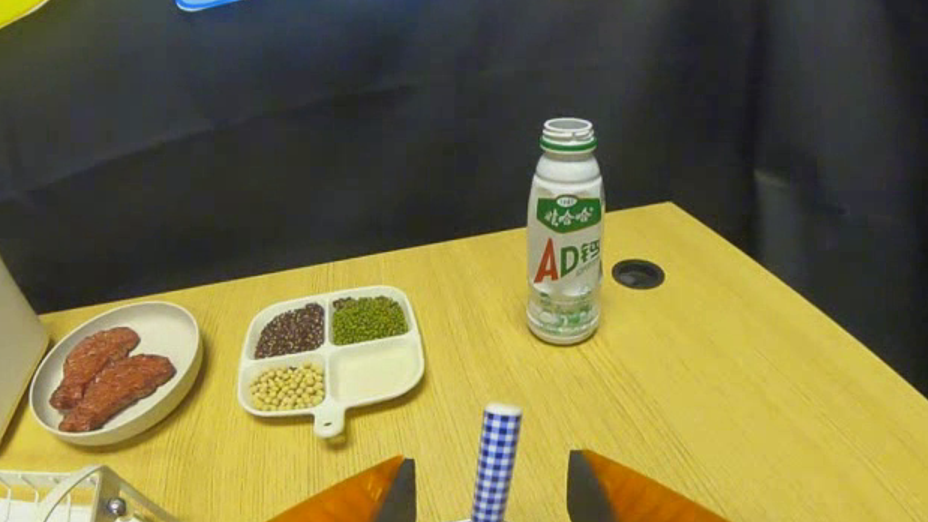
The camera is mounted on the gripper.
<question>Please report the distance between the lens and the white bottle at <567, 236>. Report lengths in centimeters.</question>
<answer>32.0 cm</answer>
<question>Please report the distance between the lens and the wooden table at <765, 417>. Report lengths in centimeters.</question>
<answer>28.4 cm</answer>
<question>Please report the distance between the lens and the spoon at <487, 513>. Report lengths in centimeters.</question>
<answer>13.0 cm</answer>
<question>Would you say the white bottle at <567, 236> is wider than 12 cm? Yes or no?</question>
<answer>no</answer>
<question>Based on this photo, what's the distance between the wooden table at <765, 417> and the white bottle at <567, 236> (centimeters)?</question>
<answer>19.9 cm</answer>
